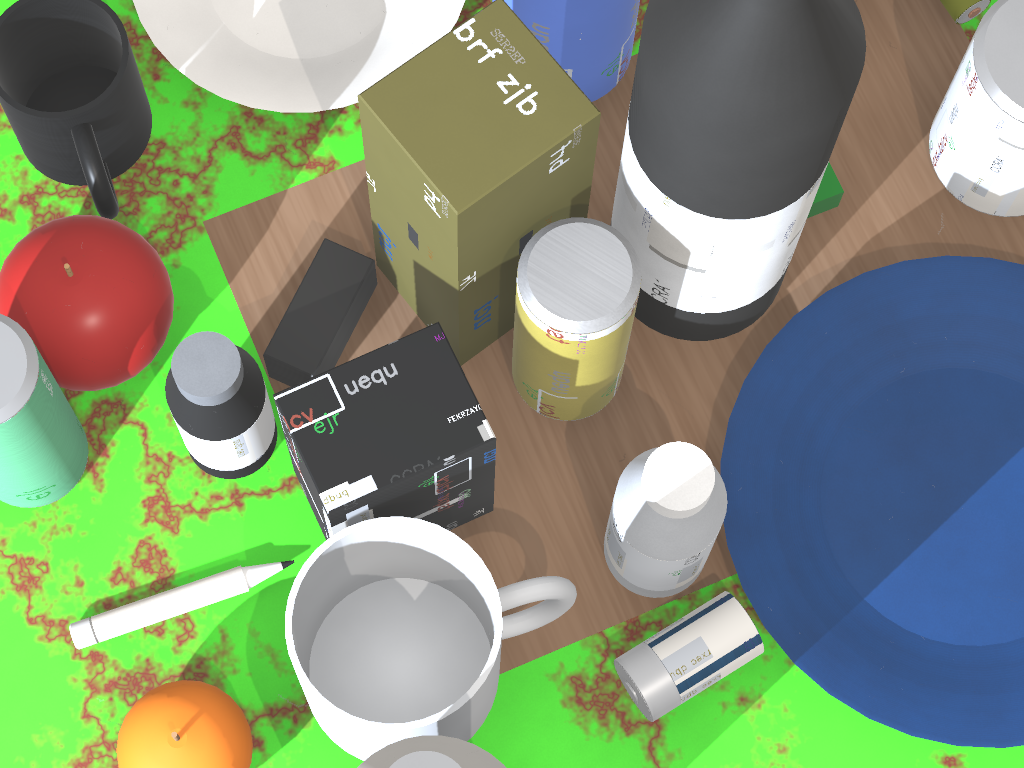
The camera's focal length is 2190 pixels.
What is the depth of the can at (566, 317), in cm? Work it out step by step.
Physical size: about 5.1 cm
Edges: (515, 314), (632, 323)
Size in pixels = sqrt((632 - 515)^2 + (323 - 314)^2) = 117 px
Distance from the camera = focal length * physical size / size in pixels = 2190 * 5.1 / 117 = 95.5 cm
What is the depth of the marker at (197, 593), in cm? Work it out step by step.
Physical size: about 10.6 cm
Edges: (72, 637), (293, 561)
Size in pixels = sqrt((293 - 72)^2 + (637 - 561)^2) = 234 px
Distance from the camera = focal length * physical size / size in pixels = 2190 * 10.6 / 234 = 99.2 cm
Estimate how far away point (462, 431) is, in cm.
92.1
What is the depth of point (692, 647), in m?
0.984
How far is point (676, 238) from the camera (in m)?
0.951
